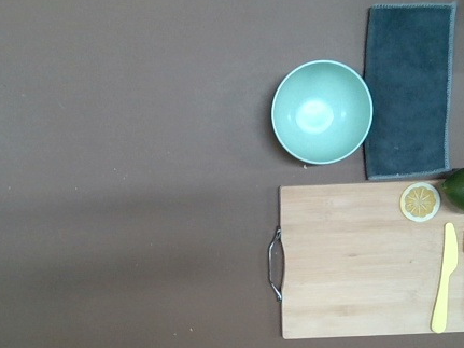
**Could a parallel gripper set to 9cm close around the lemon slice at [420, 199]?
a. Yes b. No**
a. Yes

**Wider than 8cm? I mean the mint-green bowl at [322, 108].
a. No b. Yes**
b. Yes

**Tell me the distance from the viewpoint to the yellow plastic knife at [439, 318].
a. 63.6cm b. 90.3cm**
a. 63.6cm

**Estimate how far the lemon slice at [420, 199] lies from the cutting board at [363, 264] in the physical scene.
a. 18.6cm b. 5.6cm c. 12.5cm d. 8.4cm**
c. 12.5cm

